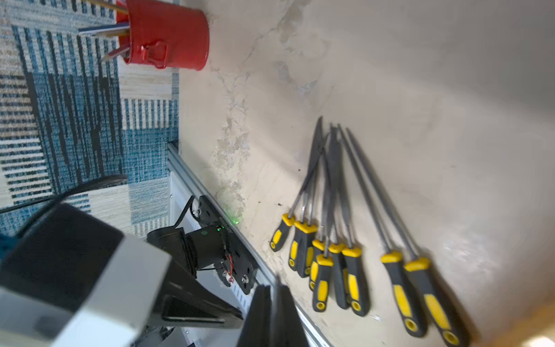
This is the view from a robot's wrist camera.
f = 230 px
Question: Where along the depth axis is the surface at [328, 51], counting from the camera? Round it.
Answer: Looks like 9 in.

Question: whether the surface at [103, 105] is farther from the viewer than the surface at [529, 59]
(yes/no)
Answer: yes

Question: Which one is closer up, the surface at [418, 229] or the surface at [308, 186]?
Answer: The closer one is the surface at [418, 229].

